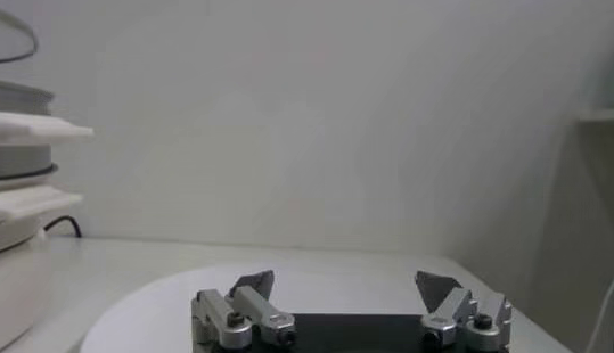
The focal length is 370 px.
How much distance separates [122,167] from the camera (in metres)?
0.639

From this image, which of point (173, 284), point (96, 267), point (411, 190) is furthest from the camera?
point (411, 190)

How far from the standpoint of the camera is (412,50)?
62.1 centimetres

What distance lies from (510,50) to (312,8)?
344mm

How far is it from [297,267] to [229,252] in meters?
0.127

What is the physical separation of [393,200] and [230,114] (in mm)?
317

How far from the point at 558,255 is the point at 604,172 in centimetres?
17.5

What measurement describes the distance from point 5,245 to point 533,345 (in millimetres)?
503

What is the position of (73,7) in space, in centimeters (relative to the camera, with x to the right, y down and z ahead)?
(-36.4, -26.4, 61.2)

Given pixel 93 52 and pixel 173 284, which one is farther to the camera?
pixel 93 52

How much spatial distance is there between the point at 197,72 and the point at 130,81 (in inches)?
4.30

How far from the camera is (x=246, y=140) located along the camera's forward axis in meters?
0.637

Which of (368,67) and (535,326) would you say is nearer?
(535,326)

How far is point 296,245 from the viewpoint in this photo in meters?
0.661

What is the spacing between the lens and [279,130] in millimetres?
635

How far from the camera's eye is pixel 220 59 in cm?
62.1

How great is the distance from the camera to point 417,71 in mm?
626

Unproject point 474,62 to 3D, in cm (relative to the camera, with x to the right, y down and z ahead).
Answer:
(28.6, -19.5, 62.5)

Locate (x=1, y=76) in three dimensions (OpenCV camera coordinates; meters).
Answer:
(-0.481, -0.156, 0.621)

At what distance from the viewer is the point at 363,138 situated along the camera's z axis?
2.098 feet

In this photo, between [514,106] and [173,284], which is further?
[514,106]

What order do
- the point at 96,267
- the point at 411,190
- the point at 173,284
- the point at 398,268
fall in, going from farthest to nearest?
the point at 411,190 → the point at 398,268 → the point at 96,267 → the point at 173,284

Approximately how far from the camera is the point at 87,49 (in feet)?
2.033
